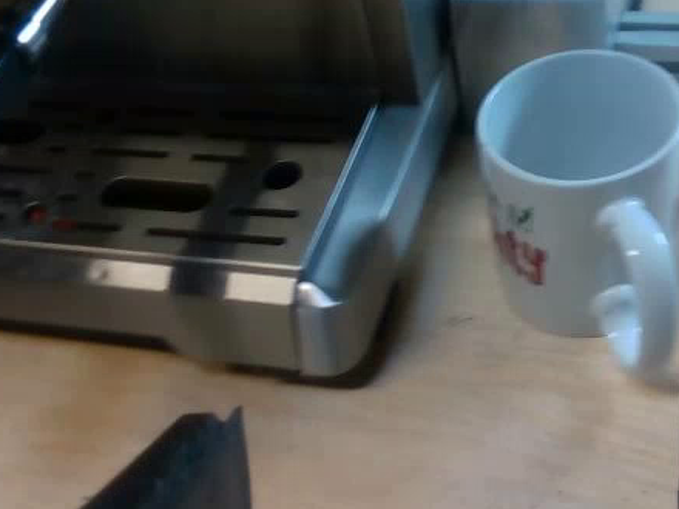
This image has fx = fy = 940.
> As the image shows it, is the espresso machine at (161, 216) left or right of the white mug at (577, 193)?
Left.
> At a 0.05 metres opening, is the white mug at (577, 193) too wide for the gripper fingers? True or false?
True.
